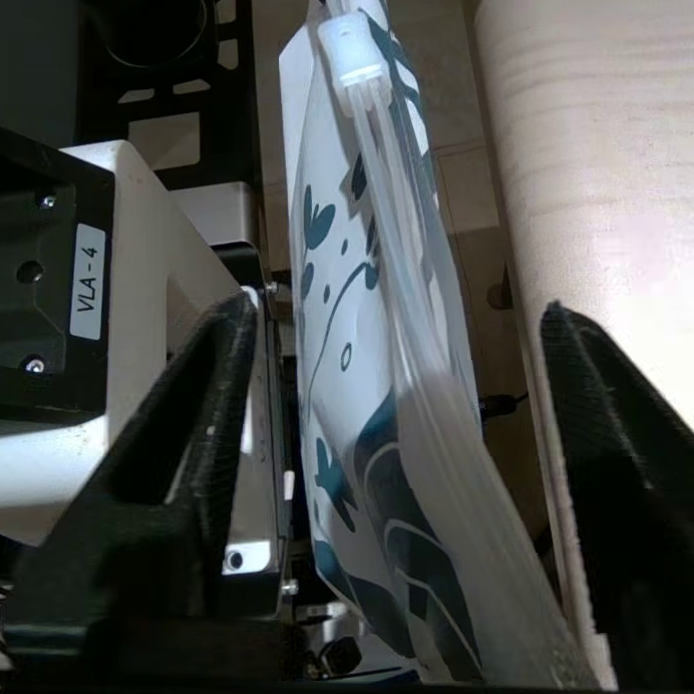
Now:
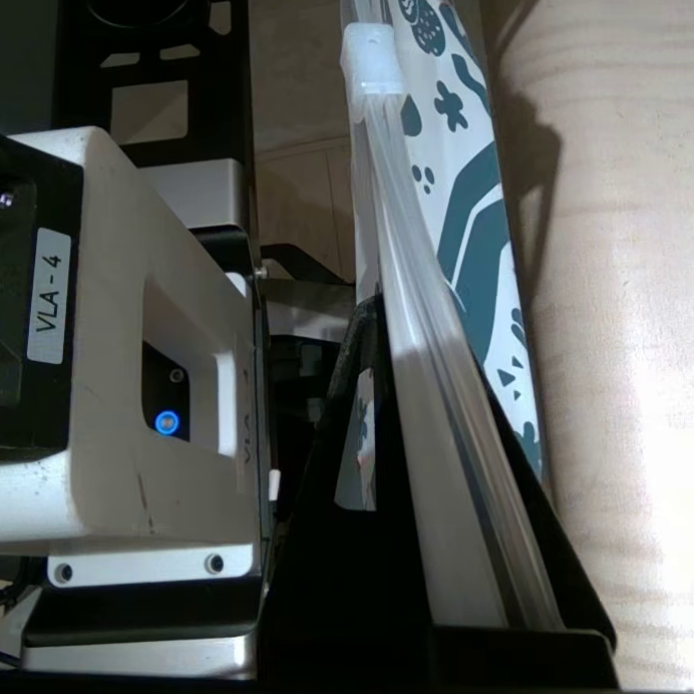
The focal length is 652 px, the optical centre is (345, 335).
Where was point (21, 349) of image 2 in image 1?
[65, 326]
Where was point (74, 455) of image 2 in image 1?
[110, 421]
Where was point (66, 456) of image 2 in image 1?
[104, 421]
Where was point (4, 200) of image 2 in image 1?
[47, 202]
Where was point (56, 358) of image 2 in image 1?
[95, 335]
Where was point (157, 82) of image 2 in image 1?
[171, 115]
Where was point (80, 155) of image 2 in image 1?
[111, 163]
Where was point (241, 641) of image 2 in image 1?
hidden
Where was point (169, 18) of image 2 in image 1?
[181, 56]
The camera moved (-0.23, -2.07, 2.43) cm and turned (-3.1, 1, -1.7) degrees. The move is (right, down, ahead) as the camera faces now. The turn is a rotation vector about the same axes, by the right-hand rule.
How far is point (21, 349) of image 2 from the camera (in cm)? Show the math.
Same point in image 1: (65, 326)
Lens distortion: small
Without the rotation = (65, 326) rotated by (3.1, -1, 1.7) degrees = (52, 282)
Shift in y = 282 - 349 = -67 px
Pixels from centre = 282 - 335 = -53 px
Depth = (focal length * move down - pixels from centre * move ahead) / shift = (652 * (-2.07) - (-53) * 2.43) / (-67) = (-1349.64 - (-128.79)) / (-67) = -1220.85 / (-67) = 18.2 cm
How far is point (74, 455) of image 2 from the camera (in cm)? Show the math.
Same point in image 1: (110, 421)
Lens distortion: small
Without the rotation = (110, 421) rotated by (3.1, -1, 1.7) degrees = (96, 379)
Shift in y = 379 - 455 = -76 px
Pixels from centre = 379 - 335 = 44 px
Depth = (focal length * move down - pixels from centre * move ahead) / shift = (652 * (-2.07) - 44 * 2.43) / (-76) = (-1349.64 - 106.92) / (-76) = -1456.56 / (-76) = 19.2 cm
